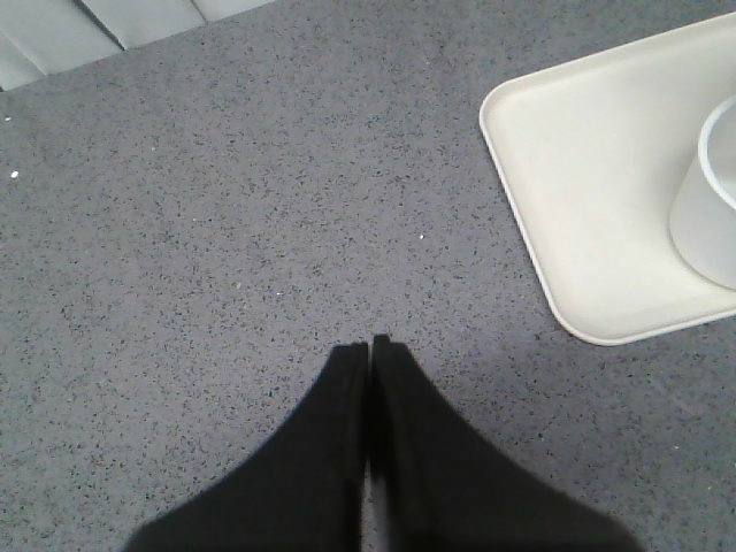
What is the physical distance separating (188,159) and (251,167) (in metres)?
0.062

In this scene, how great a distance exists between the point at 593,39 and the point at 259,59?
294 mm

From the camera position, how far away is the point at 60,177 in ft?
1.700

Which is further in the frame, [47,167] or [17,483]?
[47,167]

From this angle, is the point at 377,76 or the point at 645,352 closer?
the point at 645,352

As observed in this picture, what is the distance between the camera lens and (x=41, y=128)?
1.811 ft

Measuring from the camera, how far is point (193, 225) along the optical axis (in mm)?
463

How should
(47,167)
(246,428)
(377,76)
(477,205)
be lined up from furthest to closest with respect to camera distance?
(47,167) > (377,76) > (477,205) > (246,428)

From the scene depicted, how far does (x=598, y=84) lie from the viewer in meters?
0.437

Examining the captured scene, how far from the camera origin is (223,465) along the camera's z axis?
0.373m

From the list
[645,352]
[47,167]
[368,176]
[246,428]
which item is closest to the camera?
[645,352]

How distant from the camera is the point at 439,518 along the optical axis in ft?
0.202

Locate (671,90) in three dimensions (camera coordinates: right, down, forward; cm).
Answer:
(22.4, -11.9, 42.1)

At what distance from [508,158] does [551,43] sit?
4.64 inches

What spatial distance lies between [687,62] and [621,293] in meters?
0.197

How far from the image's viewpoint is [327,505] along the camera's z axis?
0.064 metres

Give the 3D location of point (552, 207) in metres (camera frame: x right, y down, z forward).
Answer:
(0.130, -0.030, 0.401)

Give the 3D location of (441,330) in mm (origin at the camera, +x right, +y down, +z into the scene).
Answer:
(49, 54, 381)

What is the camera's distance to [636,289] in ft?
1.191

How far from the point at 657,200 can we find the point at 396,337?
201 mm

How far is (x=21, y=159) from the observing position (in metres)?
0.540

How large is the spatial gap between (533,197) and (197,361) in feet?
0.886

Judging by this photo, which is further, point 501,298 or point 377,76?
point 377,76
